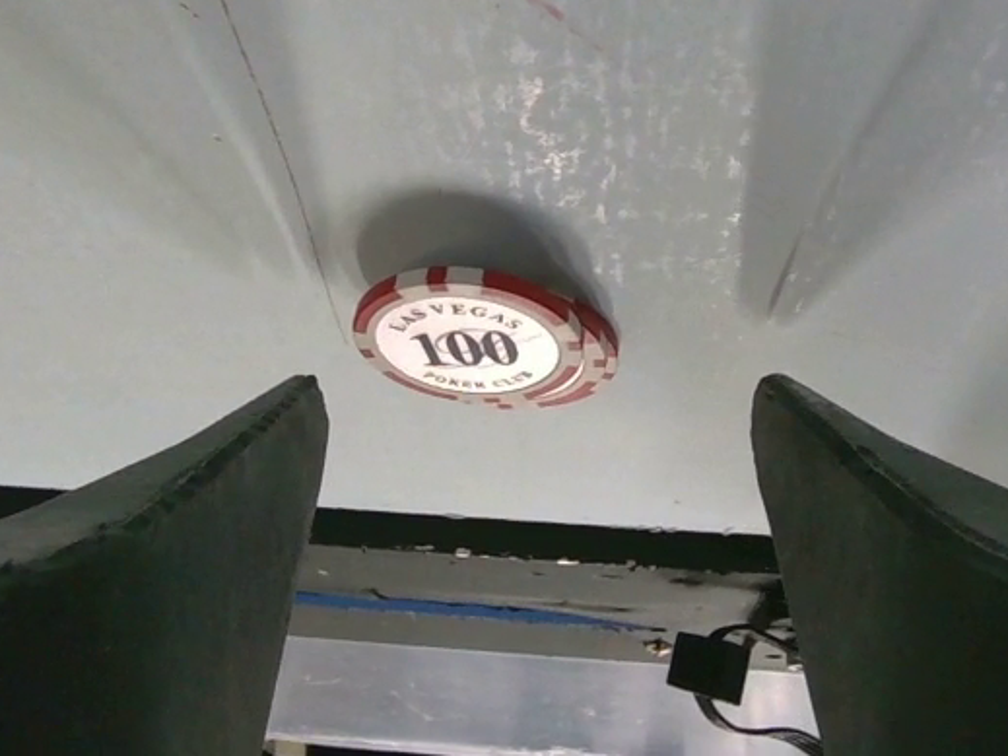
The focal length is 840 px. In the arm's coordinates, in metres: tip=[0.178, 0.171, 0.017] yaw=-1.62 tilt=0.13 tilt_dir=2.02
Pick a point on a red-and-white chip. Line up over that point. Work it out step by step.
Red-and-white chip: at (467, 333)
Going straight down, the gripper lands at: (537, 373)
Error right in the image ≈ -0.013 m
Error up in the image ≈ 0.011 m
Image right, in the arm's axes = (cos(yaw), sin(yaw)) = (cos(-1.62), sin(-1.62)) = (-0.049, -0.999)
Image up, in the arm's axes = (-sin(yaw), cos(yaw)) = (0.999, -0.049)
Move = error right × image right + error up × image up = -0.013 × (-0.049, -0.999) + 0.011 × (0.999, -0.049) = (0.012, 0.012) m
Target = tip + move = (0.178, 0.171) + (0.012, 0.012) = (0.190, 0.183) m
Distance to move = √(0.012² + 0.012²) = 0.017 m
Lined up before moving (within 0.02 m)? 0.017 < 0.02, so yes
